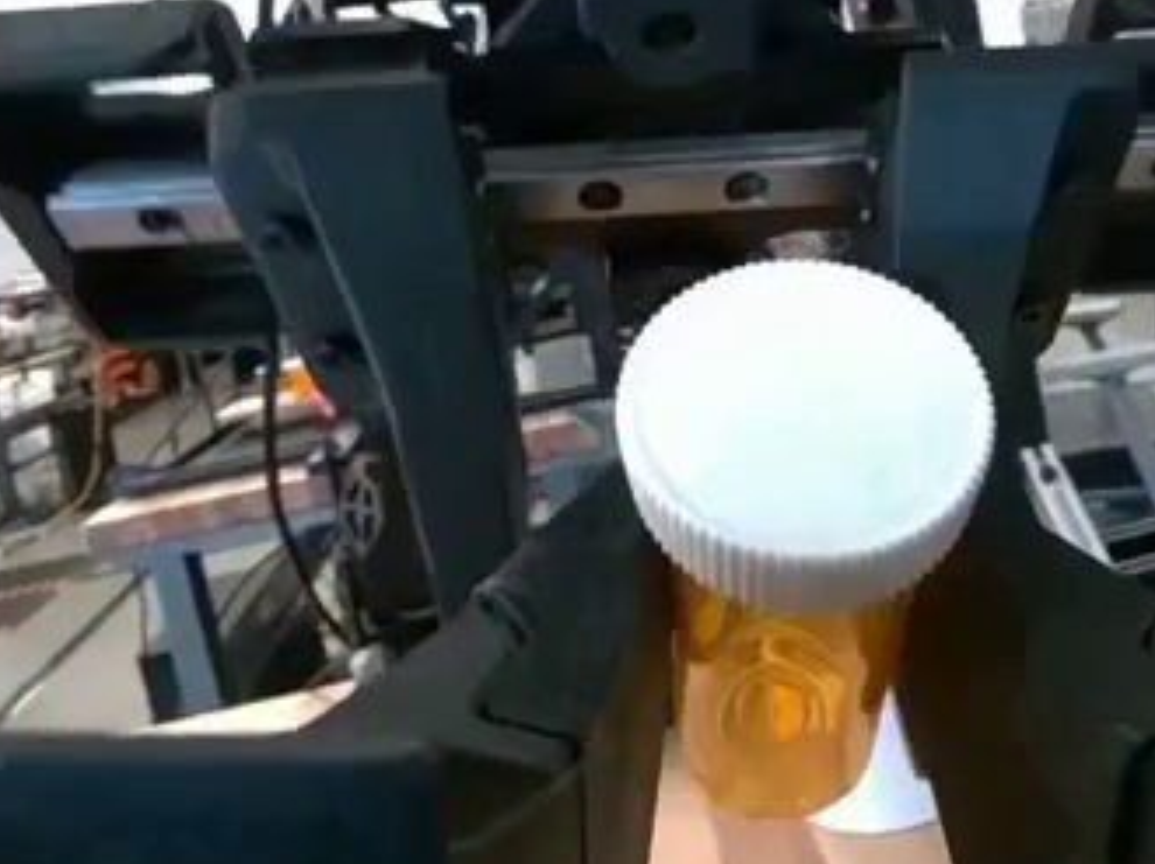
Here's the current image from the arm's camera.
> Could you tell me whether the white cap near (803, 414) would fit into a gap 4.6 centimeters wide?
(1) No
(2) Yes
2
